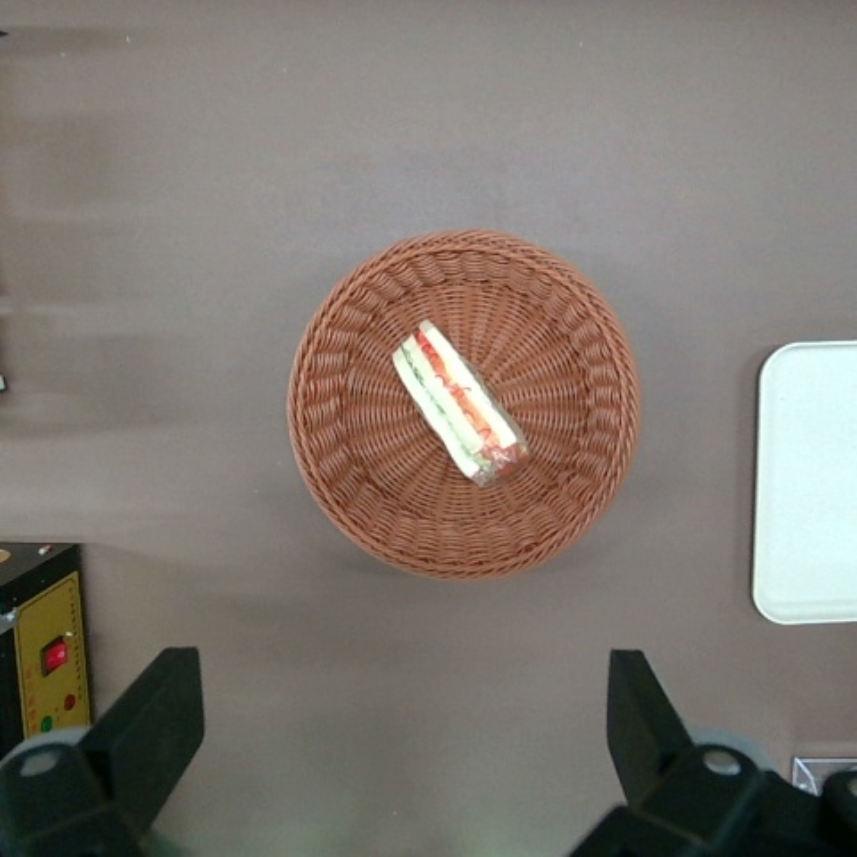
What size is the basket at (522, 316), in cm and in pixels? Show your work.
Real size: about 29.1 cm
Edges: (288, 404), (638, 404)
Apparent size = 638 - 288 = 350 px
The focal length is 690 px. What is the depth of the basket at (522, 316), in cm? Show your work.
Depth = focal length * real size / apparent size = 690 * 29.1 / 350 = 57.4 cm
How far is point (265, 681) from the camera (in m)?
0.678
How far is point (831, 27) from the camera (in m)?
0.582
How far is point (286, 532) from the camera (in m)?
0.654
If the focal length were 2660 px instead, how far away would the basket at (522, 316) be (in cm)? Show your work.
Depth = focal length * real size / apparent size = 2660 * 29.1 / 350 = 221.2 cm
